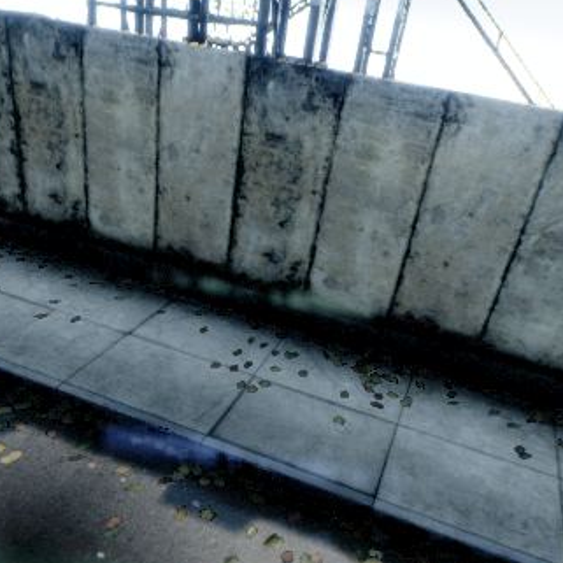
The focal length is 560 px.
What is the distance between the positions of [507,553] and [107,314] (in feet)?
19.1

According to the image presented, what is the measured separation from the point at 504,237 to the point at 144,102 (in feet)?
16.4

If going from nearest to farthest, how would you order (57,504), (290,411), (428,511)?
(57,504) < (428,511) < (290,411)

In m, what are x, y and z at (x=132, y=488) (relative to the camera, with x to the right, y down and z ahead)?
(-1.49, 2.07, 5.28)

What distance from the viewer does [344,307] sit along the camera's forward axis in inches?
315

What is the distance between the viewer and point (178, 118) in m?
7.91

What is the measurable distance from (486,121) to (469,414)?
11.3ft

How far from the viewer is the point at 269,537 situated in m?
4.99

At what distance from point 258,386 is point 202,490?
1743 mm

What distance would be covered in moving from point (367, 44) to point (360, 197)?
51.6 ft

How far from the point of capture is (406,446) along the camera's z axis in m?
6.24

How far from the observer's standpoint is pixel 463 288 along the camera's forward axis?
290 inches

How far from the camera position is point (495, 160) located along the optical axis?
6778 millimetres

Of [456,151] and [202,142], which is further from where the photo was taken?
[202,142]

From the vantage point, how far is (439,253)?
7.33 m

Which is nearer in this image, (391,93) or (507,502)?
(507,502)

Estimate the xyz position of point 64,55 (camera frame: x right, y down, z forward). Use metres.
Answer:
(-3.02, -3.04, 8.17)

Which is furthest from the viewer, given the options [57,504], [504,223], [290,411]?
[504,223]

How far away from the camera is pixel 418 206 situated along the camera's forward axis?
7.23 metres

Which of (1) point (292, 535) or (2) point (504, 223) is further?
(2) point (504, 223)

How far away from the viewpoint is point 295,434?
20.1ft

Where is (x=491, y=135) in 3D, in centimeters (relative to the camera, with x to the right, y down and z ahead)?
(234, -157, 671)

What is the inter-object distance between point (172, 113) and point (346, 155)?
2444 mm
